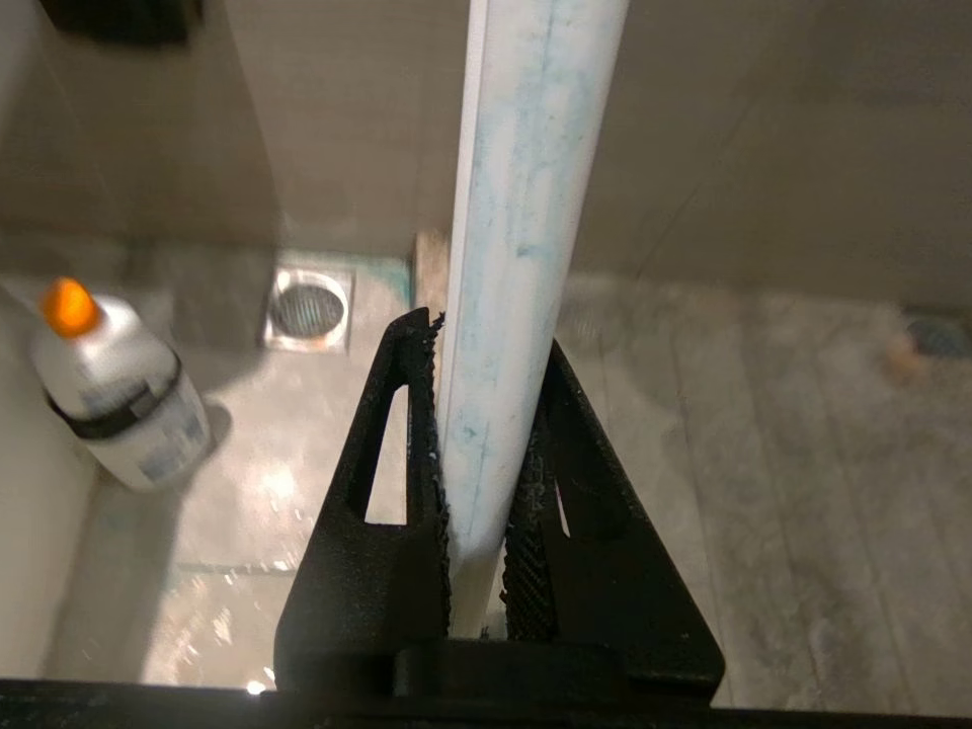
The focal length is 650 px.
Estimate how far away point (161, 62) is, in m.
0.529
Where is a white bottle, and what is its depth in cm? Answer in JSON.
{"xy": [123, 396], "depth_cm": 47.3}
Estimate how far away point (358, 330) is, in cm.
72.7
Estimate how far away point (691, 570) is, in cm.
60.8
